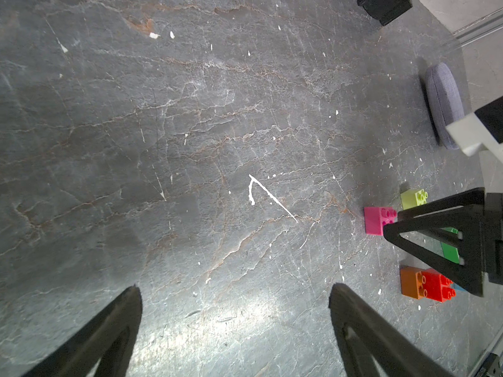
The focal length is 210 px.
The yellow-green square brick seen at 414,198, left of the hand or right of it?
Right.
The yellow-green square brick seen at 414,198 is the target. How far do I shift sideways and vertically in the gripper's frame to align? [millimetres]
Right 260 mm / down 73 mm.
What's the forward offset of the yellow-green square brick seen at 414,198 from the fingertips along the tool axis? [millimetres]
201 mm.
